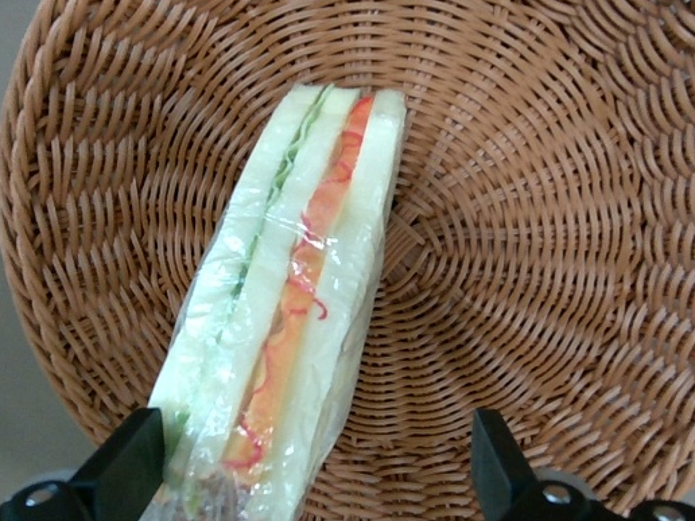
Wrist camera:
Query: Find the distance between point (484, 199) and point (85, 327). (in metres)
Result: 0.180
Query: Find the distance between point (688, 318) and point (190, 395). (in metres)
Result: 0.183
Query: Find the distance between point (270, 296) and point (443, 392). (in metres)
Result: 0.127
